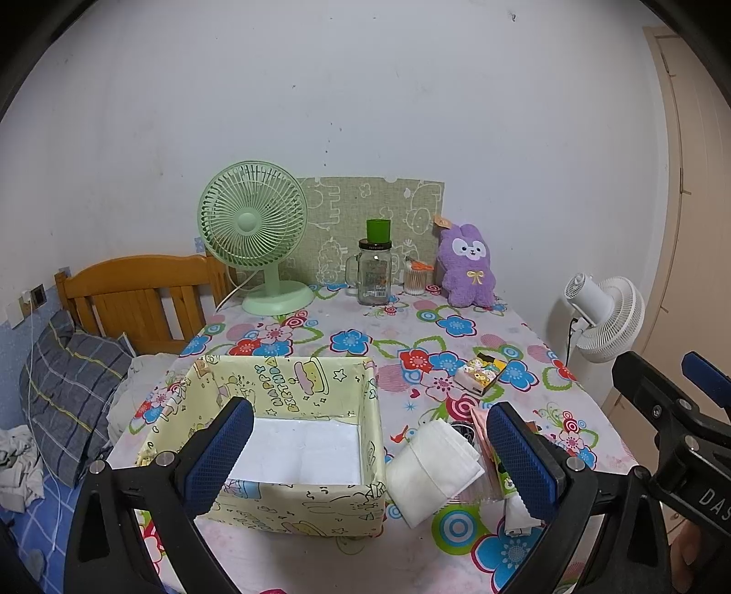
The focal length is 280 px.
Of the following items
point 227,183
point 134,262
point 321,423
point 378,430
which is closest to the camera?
point 378,430

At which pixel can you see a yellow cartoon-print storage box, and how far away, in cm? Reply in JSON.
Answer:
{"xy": [293, 389], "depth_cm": 29.4}

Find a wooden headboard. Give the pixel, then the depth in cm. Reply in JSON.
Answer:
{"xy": [137, 297], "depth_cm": 69.8}

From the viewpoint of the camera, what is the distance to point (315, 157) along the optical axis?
60.4 cm

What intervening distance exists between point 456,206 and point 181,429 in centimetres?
73.8

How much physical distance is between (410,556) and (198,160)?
89.7 centimetres

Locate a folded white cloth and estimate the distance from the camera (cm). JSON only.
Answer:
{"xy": [434, 462], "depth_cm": 22.0}

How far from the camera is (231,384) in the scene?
0.944ft

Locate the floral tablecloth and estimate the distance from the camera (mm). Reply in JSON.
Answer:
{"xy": [366, 338], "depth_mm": 506}

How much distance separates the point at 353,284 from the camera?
74.7 cm

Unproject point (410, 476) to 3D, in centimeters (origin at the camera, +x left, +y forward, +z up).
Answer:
(-3.8, 22.5, -14.2)

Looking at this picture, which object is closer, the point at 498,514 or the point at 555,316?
the point at 498,514

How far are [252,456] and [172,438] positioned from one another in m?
0.097

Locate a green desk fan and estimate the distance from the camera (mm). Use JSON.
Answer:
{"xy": [254, 229], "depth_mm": 456}

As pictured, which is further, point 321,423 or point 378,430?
point 321,423

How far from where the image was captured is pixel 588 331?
2.191ft

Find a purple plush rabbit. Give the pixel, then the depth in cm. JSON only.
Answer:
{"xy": [468, 265], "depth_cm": 62.2}

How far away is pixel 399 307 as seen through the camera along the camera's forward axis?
62.4cm

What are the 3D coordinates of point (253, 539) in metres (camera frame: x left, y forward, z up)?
(0.106, 0.184, -0.203)

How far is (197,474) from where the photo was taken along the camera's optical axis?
61mm

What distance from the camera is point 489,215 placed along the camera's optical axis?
68.5cm

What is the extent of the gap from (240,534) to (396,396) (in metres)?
0.264

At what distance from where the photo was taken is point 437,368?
431mm
